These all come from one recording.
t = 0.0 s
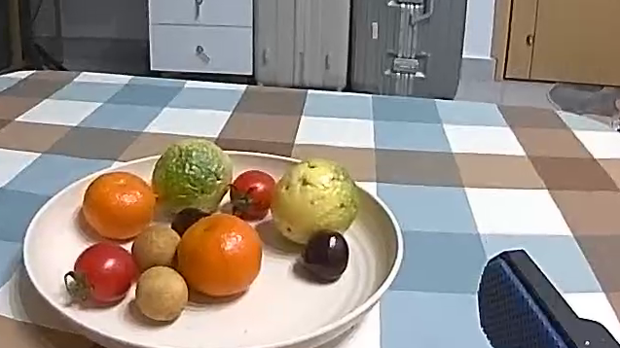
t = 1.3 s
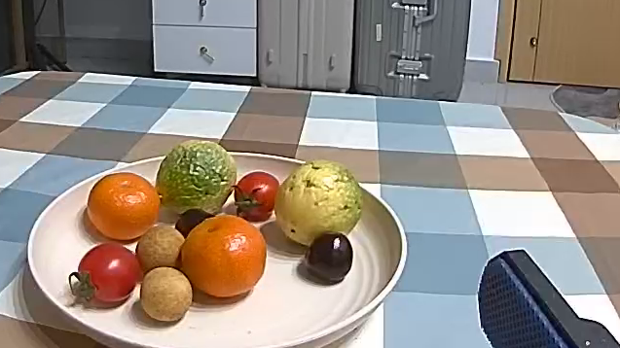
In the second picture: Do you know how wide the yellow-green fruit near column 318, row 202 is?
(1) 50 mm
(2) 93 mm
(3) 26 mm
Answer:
1
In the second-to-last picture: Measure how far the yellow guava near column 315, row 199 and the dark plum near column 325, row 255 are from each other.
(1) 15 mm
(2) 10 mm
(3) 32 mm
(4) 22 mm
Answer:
3
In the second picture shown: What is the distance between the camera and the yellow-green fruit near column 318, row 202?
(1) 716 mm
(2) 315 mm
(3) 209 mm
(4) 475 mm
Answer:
2
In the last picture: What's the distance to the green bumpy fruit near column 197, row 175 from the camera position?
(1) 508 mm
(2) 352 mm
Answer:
2
